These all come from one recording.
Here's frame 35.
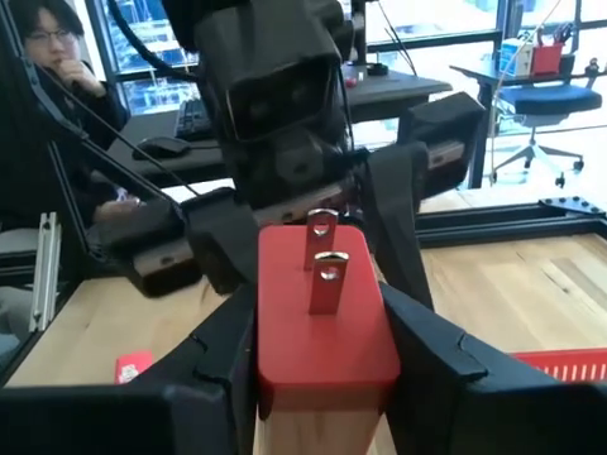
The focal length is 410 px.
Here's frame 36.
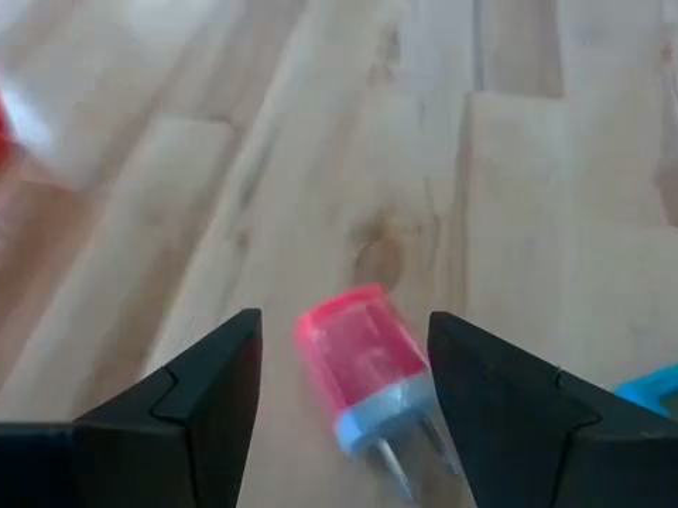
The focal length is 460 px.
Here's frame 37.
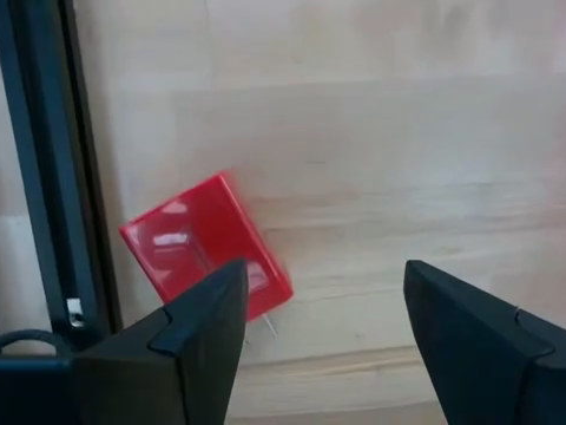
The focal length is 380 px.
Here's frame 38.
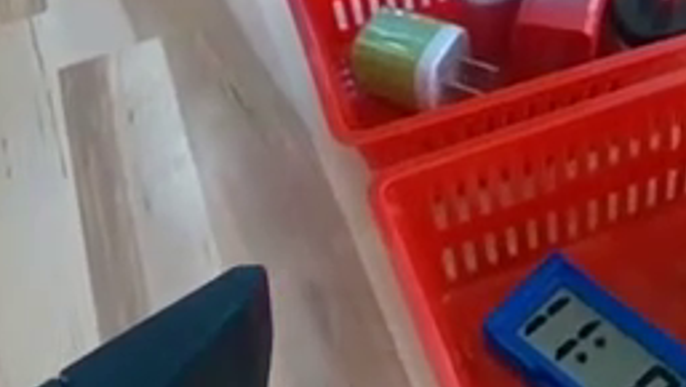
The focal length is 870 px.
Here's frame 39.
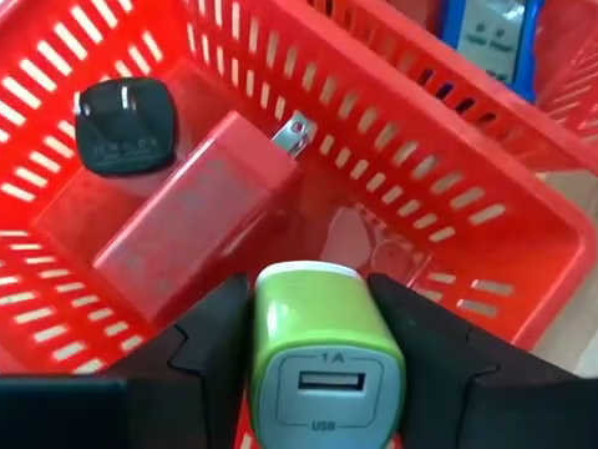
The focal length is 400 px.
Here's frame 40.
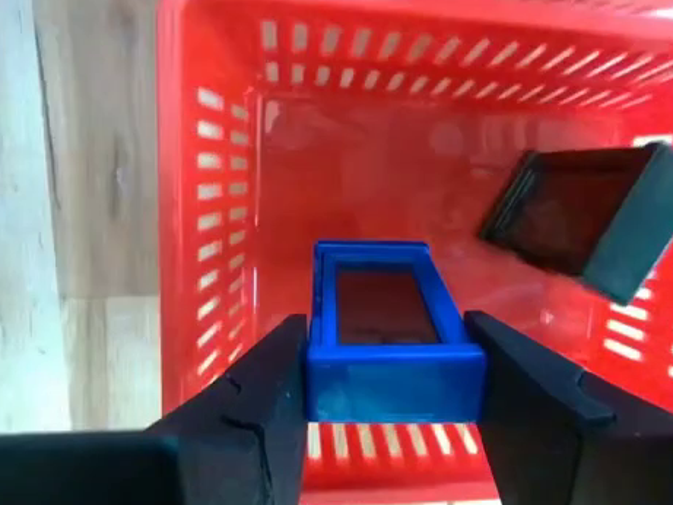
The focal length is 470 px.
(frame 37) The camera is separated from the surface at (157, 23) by 16.5 centimeters.
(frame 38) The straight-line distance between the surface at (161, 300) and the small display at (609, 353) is 14.7 centimeters.
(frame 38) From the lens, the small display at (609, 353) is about 24.5 centimeters away.
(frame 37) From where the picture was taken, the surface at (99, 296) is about 16.6 centimeters away.
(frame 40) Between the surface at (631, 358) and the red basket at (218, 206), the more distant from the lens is the surface at (631, 358).
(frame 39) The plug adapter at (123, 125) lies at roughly 11.5 centimeters from the camera.
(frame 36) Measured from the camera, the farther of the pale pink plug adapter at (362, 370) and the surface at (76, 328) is the surface at (76, 328).
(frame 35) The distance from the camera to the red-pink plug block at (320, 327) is 8.3 centimeters.
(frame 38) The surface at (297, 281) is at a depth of 29.4 centimeters.
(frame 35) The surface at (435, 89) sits 95.9 centimeters from the camera.
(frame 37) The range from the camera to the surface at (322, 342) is 18.7 centimeters.
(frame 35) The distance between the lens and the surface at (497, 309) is 46.6 centimeters.
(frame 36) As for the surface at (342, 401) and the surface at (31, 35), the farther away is the surface at (31, 35).
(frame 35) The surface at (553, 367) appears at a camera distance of 32.7 centimeters.
